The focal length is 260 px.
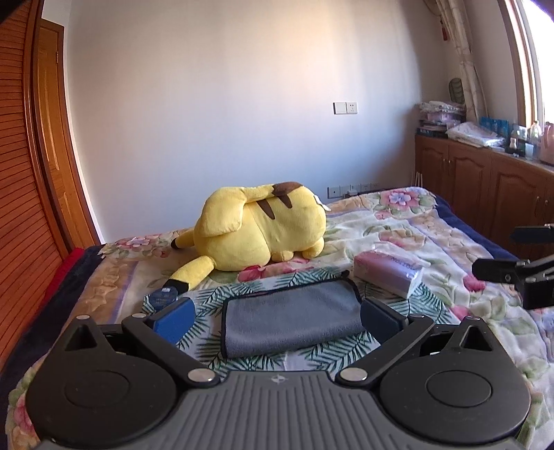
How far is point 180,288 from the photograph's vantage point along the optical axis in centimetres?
59.8

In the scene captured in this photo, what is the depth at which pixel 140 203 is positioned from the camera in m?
1.598

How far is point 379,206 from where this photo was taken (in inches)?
38.36

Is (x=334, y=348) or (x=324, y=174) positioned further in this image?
(x=324, y=174)

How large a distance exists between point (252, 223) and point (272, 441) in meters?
0.662

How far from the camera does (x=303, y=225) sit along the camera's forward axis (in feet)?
2.313

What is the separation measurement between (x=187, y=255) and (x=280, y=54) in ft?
4.442

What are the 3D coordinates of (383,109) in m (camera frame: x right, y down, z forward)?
(0.728, -0.915, 1.545)

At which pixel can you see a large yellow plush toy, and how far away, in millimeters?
(256, 228), 695 millimeters

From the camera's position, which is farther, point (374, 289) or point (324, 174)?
point (324, 174)

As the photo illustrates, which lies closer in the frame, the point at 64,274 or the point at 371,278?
the point at 371,278

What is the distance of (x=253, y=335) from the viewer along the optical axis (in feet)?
1.482

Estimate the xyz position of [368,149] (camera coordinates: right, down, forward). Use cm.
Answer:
(62.7, -64.2, 166.7)

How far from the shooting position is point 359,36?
1.293m

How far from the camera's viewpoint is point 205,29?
1.161 metres

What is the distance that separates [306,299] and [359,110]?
4.924 feet

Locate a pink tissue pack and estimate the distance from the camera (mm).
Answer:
(388, 273), 522 mm

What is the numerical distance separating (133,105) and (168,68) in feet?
1.065

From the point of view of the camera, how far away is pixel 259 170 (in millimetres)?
1641
